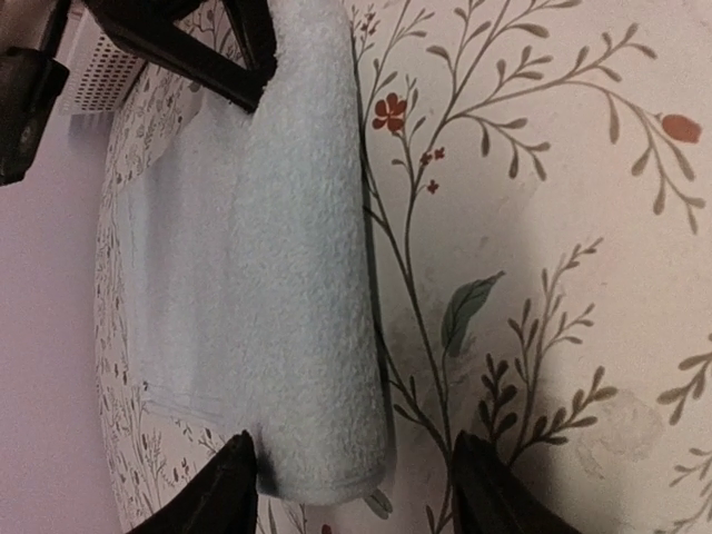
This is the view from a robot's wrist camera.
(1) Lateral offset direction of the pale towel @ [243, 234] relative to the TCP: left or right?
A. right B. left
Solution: B
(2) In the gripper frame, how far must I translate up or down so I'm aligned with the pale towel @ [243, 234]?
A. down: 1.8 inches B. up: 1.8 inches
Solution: B
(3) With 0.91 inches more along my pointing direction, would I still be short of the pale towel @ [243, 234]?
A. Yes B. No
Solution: A
